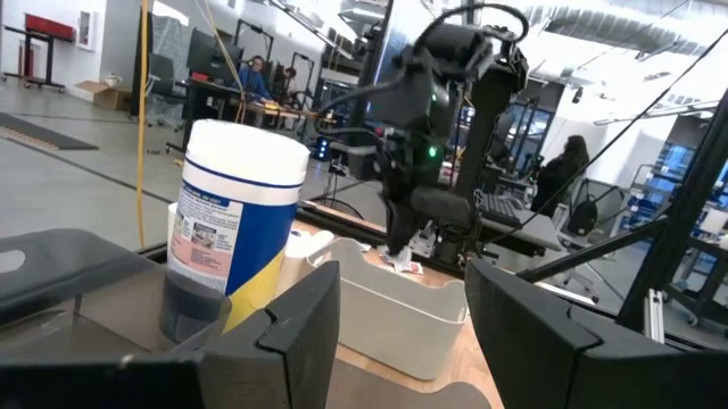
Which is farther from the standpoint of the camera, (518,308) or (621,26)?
(621,26)

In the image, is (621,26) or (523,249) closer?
(523,249)

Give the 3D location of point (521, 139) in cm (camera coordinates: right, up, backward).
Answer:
(193.5, 86.7, -460.1)

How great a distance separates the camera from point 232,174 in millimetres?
243

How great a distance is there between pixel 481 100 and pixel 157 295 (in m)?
0.55

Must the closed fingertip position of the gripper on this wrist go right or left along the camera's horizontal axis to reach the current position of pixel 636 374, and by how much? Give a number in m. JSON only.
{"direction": "right", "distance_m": 0.025}

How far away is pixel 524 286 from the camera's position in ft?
0.28

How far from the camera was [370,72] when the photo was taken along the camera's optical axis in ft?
2.95

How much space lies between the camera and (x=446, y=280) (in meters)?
0.70

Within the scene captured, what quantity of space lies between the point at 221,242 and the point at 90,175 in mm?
3277

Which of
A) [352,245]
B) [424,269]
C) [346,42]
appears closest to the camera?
[352,245]

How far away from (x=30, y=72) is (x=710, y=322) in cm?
711.6

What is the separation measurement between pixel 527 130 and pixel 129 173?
4.32 m

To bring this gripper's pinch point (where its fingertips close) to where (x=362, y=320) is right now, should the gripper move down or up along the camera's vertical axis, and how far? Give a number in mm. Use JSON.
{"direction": "down", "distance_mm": 103}

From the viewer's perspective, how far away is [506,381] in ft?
0.27

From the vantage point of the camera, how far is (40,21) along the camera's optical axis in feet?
13.66

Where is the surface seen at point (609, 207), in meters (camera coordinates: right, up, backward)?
(2.640, 0.010, -3.984)

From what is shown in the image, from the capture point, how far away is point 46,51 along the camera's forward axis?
4.34m

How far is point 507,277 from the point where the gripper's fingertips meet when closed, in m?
0.03

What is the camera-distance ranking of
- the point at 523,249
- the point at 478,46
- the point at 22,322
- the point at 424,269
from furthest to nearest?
the point at 523,249 → the point at 424,269 → the point at 478,46 → the point at 22,322

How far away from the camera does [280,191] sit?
0.851 ft

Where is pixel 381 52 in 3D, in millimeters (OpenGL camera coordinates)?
(34, 370, -874)

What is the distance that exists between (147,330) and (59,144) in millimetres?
3814

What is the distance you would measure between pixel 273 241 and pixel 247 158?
68 millimetres

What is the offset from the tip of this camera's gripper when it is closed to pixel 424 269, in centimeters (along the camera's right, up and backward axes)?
(10.3, -10.2, -61.3)

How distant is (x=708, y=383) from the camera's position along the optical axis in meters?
0.04

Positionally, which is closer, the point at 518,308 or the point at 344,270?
the point at 518,308
